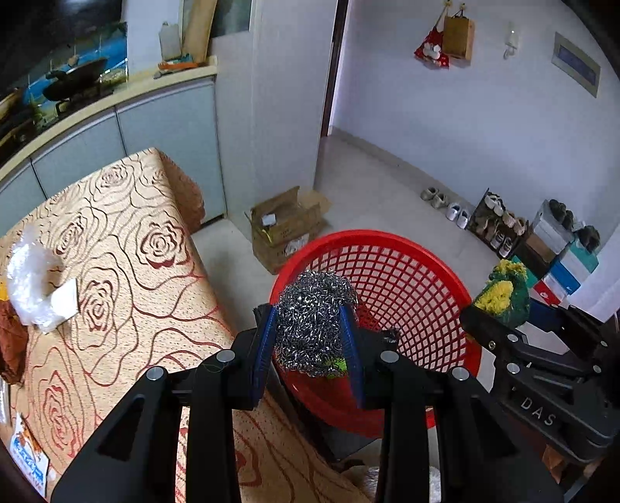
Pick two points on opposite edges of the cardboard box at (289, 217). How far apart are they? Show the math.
True size ≈ 37.7 cm
Endpoints: (253, 251), (317, 192)
Size in pixels = √((317 − 253)² + (251 − 192)²) = 87 px
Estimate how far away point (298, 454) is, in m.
0.11
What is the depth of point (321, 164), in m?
1.68
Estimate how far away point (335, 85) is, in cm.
174.8
